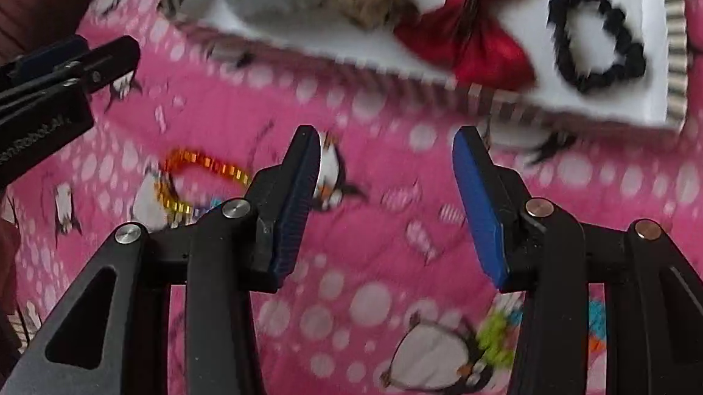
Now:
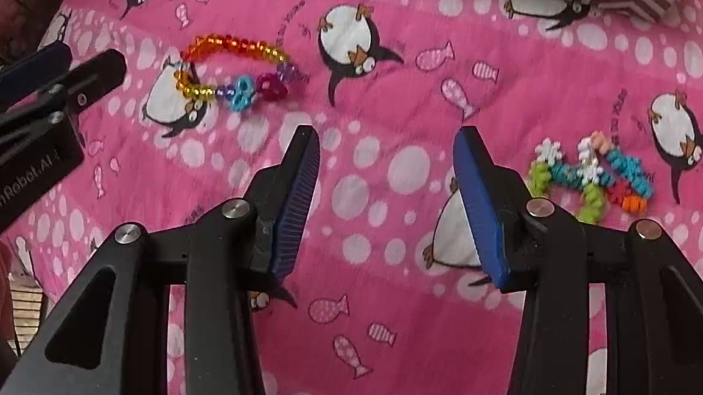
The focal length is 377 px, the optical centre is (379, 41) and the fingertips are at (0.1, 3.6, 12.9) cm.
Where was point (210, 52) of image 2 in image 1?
[186, 166]
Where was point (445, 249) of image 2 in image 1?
[402, 374]
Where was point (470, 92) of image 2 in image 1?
[435, 235]
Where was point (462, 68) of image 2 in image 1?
[428, 210]
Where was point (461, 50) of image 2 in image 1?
[429, 190]
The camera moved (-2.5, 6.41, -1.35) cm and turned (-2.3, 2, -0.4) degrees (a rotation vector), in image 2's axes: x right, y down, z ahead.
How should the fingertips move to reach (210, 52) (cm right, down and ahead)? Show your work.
Same point in image 1: (186, 166)
Lens distortion: too large to triangulate
Depth ≈ 22.1 cm
Right of the camera ≈ -10.7 cm
Down from the camera ≈ 0.7 cm
Offset = (right, down, depth) − fingertips = (-10.7, 0.7, 22.1) − (0.1, 3.6, 12.9) = (-10.8, -2.9, 9.2) cm
Between the fingers? no
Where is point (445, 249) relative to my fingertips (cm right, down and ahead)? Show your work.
Same point in image 1: (402, 374)
Lens distortion: too large to triangulate
Depth ≈ 15.1 cm
Right of the camera ≈ 3.0 cm
Down from the camera ≈ 9.5 cm
Offset = (right, down, depth) − fingertips = (3.0, 9.5, 15.1) − (0.1, 3.6, 12.9) = (2.9, 5.9, 2.2) cm
Between the fingers? no
